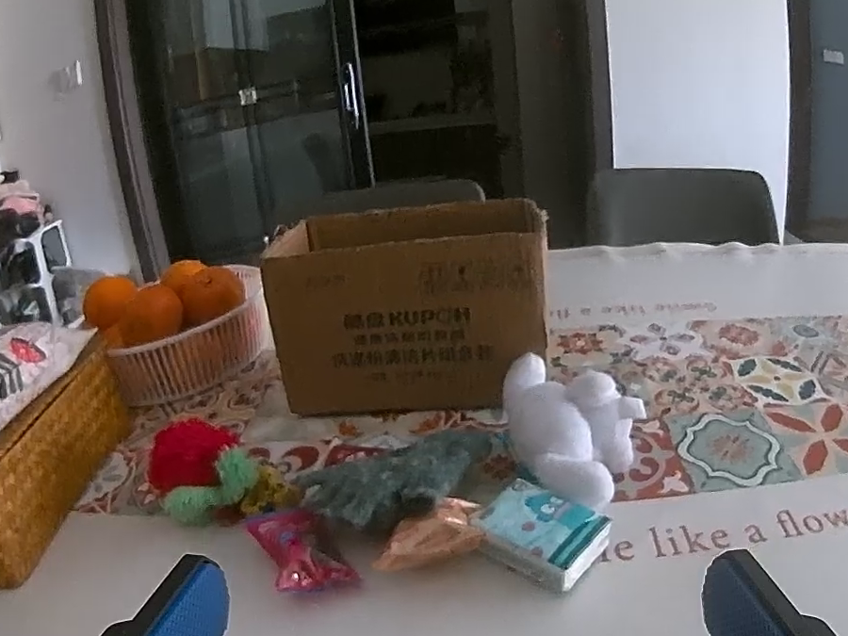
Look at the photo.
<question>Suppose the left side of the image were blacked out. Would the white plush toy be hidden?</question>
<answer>No.</answer>
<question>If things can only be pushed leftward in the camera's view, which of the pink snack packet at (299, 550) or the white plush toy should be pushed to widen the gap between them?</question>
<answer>The pink snack packet.</answer>
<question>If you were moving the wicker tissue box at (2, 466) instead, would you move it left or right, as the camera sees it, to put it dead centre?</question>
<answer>Right.</answer>
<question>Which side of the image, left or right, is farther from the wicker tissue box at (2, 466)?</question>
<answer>Right.</answer>
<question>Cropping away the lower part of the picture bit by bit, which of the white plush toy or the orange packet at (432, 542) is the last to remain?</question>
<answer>The white plush toy.</answer>
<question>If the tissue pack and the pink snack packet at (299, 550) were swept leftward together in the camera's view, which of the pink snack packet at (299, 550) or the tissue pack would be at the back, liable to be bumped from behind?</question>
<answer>The tissue pack.</answer>
